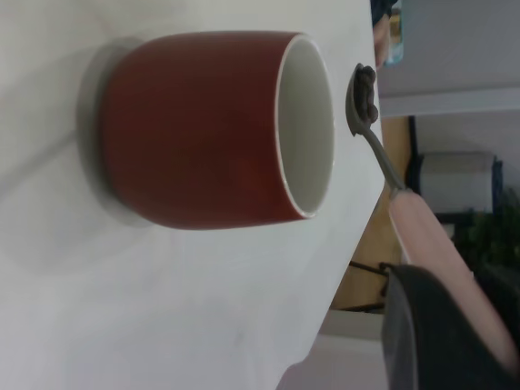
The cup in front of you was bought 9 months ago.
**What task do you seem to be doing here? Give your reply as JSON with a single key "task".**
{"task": "moving something on a spoon to the cup"}

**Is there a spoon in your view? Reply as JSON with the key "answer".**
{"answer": "yes"}

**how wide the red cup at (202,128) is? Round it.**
11 centimetres.

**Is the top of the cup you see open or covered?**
open

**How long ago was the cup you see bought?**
9 months ago

